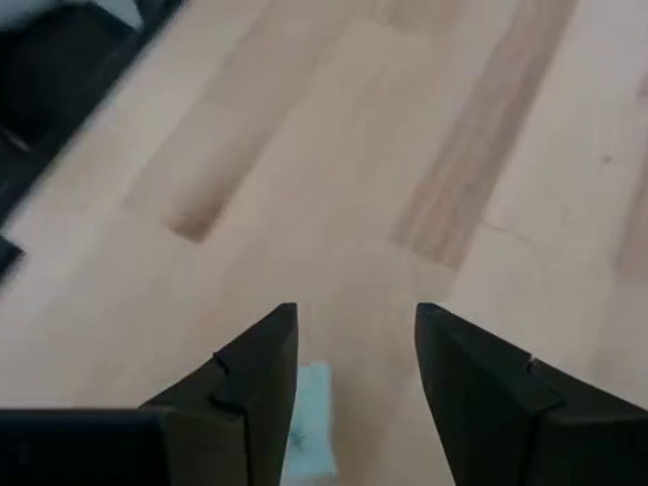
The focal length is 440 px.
Input: Calculate the distance from the point at [6, 366] to the green Stevia sachet located at [311, 404].
Output: ~121 mm
Input: Please tell me the depth of the green Stevia sachet located at [311, 404] as seen from the camera.
Output: ~144 mm
Input: So is the point at [6, 366] further from the camera than 100 mm, would you say?
Output: yes
Input: Estimate the distance between the camera and the point at [551, 242].
Output: ~156 mm
Input: the point at [361, 280] further than 200 mm from cam
Output: no
